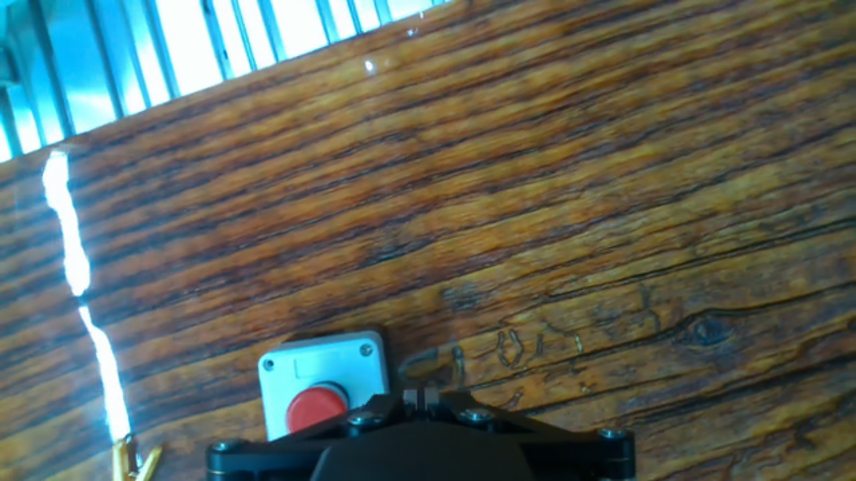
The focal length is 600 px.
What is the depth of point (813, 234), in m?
0.425
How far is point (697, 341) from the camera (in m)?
0.424
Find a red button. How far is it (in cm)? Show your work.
Pixel: (318, 405)
Edges: (287, 415), (339, 395)
Span in the image = √((339 − 287)² + (415 − 395)²) = 56 px
True span ≈ 3.0 cm
Depth = focal length × true span ÷ span in the image = 600 × 3.0 ÷ 56 = 32.1 cm
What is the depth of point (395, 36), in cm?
42.7
